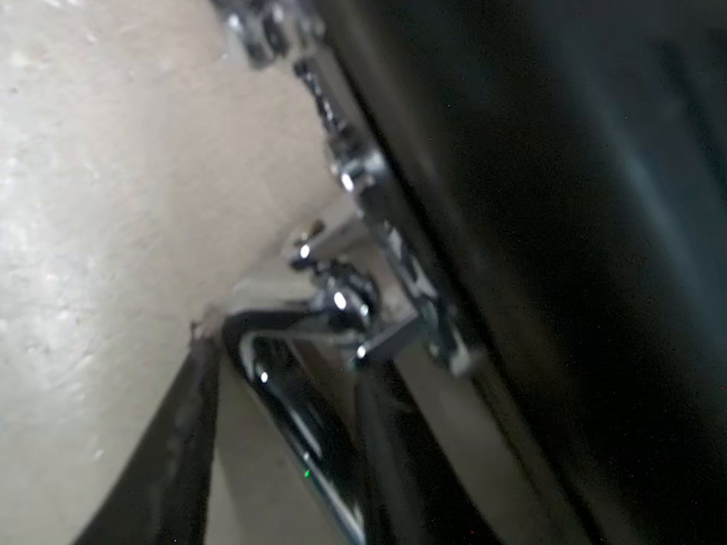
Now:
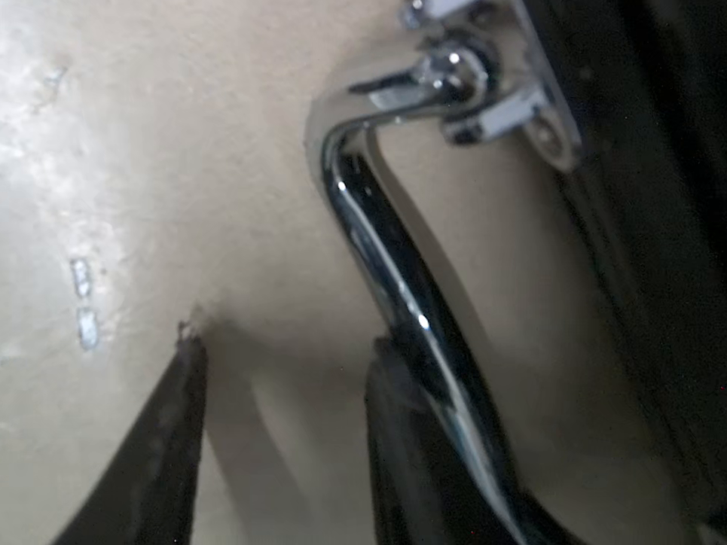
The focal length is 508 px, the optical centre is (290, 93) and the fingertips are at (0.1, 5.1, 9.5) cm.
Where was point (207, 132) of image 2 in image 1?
[113, 218]
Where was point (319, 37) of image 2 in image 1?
[224, 124]
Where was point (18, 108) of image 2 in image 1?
out of view
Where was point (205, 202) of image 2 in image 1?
[111, 288]
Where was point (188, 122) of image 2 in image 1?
[94, 208]
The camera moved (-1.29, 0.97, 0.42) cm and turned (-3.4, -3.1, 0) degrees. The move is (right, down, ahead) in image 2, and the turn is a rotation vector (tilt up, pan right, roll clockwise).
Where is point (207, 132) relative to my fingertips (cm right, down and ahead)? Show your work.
Match in image 1: (113, 218)
Lens distortion: small
Corrected for the turn = (113, 218) rotated by (3.4, 3.1, 0) degrees = (145, 185)
Disparity in x = 145 − 207 = -62 px
Pixels from centre = 145 − 290 = -145 px
Depth = (focal length × move right − pixels from centre × move ahead) ÷ disparity = (508 × (-1.29) − (-145) × 0.42) ÷ (-62) = (-655.32 − (-60.9)) ÷ (-62) = -594.42 ÷ (-62) = 9.6 cm
Right of the camera = (x − centre x) × depth ÷ focal length = (207 − 290) × 9.6 ÷ 508 = -1.6 cm
Down from the camera = (y − centre y) × depth ÷ focal length = (132 − 93) × 9.6 ÷ 508 = 0.7 cm
Offset = (right, down, depth) − fingertips = (-1.6, 0.7, 9.6) − (0.1, 5.1, 9.5) = (-1.7, -4.4, 0.1) cm
Would closing now pinch that exact spot? no
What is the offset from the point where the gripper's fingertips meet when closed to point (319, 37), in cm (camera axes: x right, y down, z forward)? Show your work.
Match in image 1: (224, 124)
Lens distortion: small
Corrected for the turn = (224, 124) rotated by (3.4, 3.1, 0) degrees = (252, 94)
Disparity in x = 252 − 319 = -67 px
Pixels from centre = 252 − 290 = -38 px
Depth = (focal length × move right − pixels from centre × move ahead) ÷ disparity = (508 × (-1.29) − (-38) × 0.42) ÷ (-67) = (-655.32 − (-15.96)) ÷ (-67) = -639.36 ÷ (-67) = 9.5 cm
Right of the camera = (x − centre x) × depth ÷ focal length = (319 − 290) × 9.5 ÷ 508 = 0.5 cm
Down from the camera = (y − centre y) × depth ÷ focal length = (37 − 93) × 9.5 ÷ 508 = -1.0 cm
Offset = (right, down, depth) − fingertips = (0.5, -1.0, 9.5) − (0.1, 5.1, 9.5) = (0.4, -6.1, 0.0) cm
Would closing now pinch that exact spot? no
